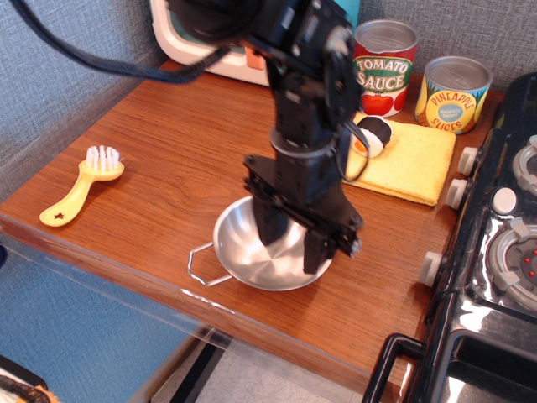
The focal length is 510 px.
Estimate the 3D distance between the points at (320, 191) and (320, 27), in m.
0.124
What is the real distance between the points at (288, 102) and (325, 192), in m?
0.077
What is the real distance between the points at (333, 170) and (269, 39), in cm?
13.1
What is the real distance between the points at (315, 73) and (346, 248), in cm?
12.7
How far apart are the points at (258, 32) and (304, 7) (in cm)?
2.9
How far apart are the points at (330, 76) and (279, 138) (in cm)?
6.1
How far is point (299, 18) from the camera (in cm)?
22.7
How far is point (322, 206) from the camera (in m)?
0.332
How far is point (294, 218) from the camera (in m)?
0.360
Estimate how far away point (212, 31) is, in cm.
18.9
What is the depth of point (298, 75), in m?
0.296
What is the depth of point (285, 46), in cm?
23.1
